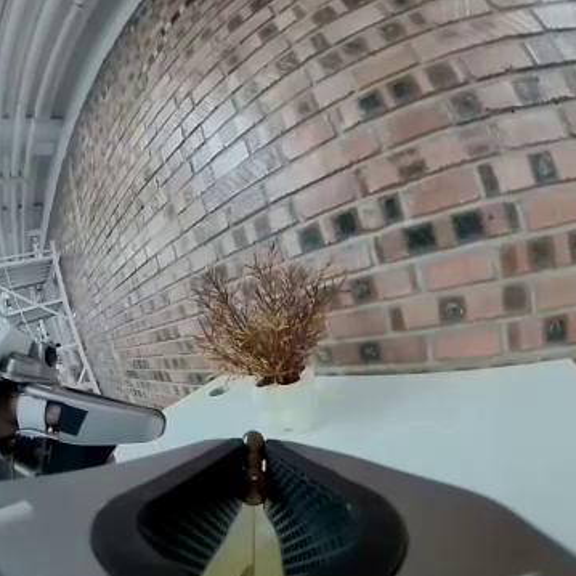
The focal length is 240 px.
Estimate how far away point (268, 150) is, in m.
0.436
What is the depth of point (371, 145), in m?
0.324
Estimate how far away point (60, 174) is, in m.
1.425
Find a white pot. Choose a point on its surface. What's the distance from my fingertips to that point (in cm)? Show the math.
Where the fingertips would meet: at (241, 437), depth ≈ 10.7 cm
White pot: at (284, 406), depth ≈ 33.8 cm
Forward = object depth - fingertip depth = 33.8 - 10.7 = 23.1 cm
Right of the fingertips ≈ 4.8 cm
Down from the fingertips ≈ 6.6 cm
Distance = √(forward² + right² + down²) = √(23.1² + 4.8² + 6.6²) = 24.5 cm
